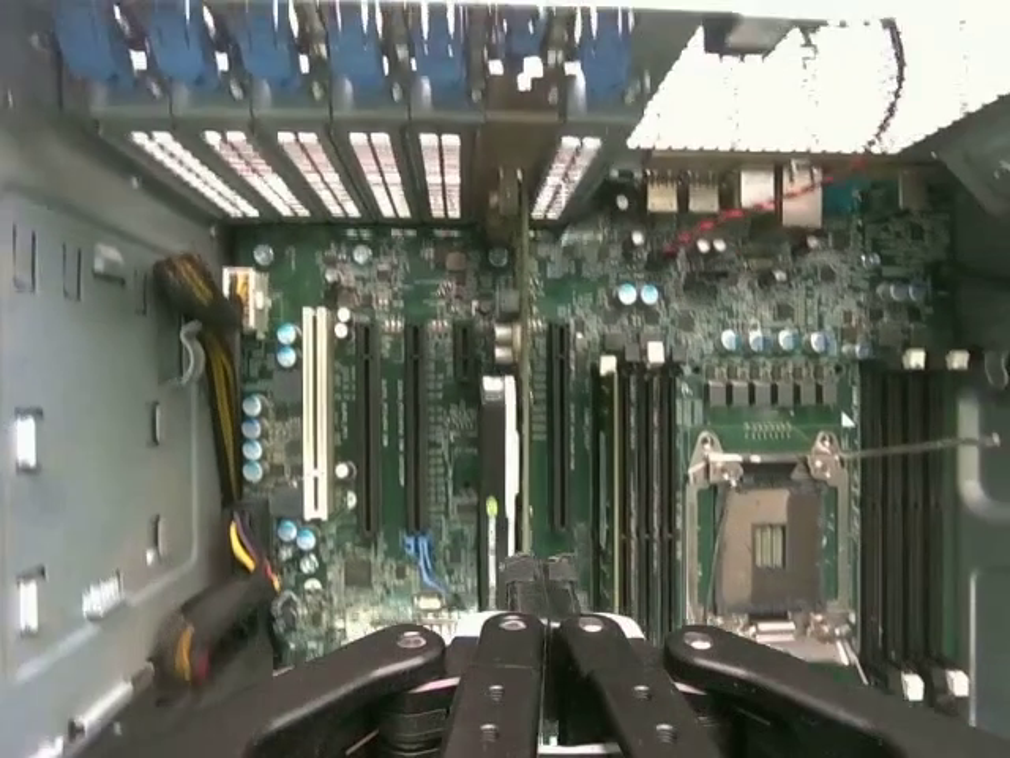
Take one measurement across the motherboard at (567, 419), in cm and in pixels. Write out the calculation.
Real size ≈ 27.2 cm
Endpoints: (241, 429), (858, 412)
Size in the image = sqrt((858 - 241)^2 + (429 - 412)^2) = 617 px
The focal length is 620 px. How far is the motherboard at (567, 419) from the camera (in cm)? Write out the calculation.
Depth = focal length * real size / size in the image = 620 * 27.2 / 617 = 27.3 cm
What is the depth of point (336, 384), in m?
0.266
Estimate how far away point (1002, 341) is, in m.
0.264
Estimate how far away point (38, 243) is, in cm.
15.0
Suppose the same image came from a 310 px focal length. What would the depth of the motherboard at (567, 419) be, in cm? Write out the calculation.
Depth = focal length * real size / size in the image = 310 * 27.2 / 617 = 13.7 cm
